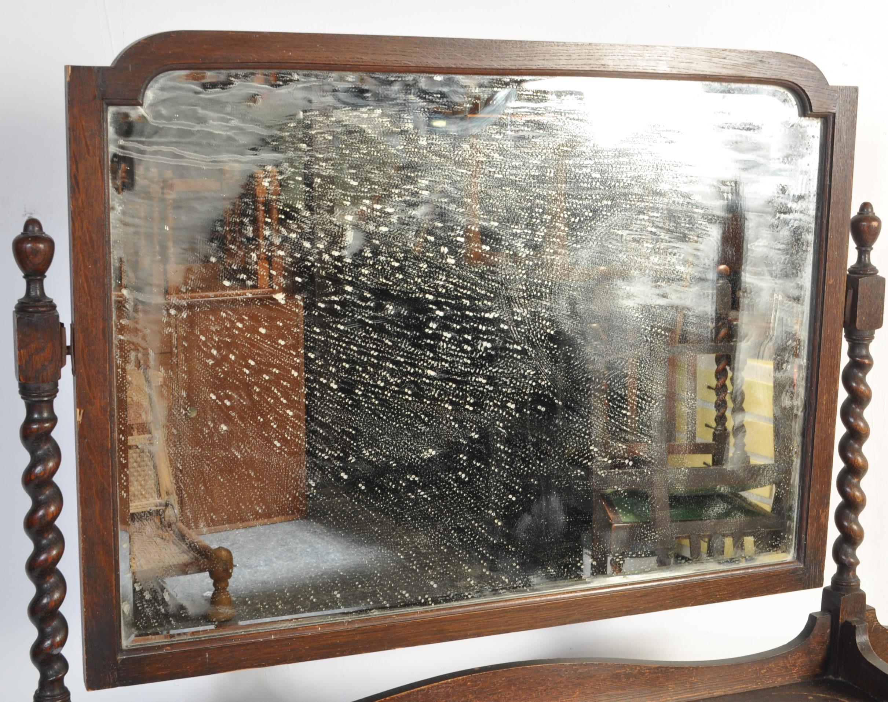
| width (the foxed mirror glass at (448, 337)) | 0.68 metres |
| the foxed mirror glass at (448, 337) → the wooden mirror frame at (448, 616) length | 0.28 metres |
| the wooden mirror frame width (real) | 0.78 metres |
